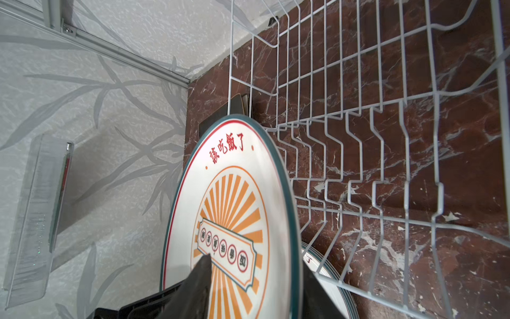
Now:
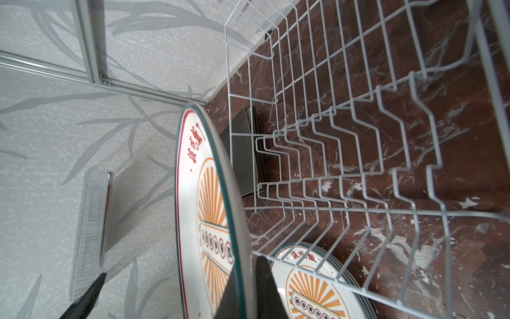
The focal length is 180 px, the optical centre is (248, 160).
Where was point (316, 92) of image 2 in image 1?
[324, 93]
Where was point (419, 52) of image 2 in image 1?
[433, 73]
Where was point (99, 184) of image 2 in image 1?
[52, 154]
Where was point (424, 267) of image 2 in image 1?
[404, 269]
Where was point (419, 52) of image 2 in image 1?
[433, 74]
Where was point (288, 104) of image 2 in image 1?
[289, 99]
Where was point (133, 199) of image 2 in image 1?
[96, 177]
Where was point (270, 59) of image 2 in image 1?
[275, 47]
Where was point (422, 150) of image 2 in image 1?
[418, 166]
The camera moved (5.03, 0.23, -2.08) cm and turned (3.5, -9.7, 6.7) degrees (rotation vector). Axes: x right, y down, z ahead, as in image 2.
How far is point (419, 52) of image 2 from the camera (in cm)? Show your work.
In image 1: (433, 74)
Lens distortion: small, but non-square pixels can throw off triangulation
Depth by eye ≈ 22.0 cm
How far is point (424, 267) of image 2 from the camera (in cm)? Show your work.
In image 1: (404, 269)
Lens distortion: small, but non-square pixels can throw off triangulation
Depth by eye ≈ 20.9 cm
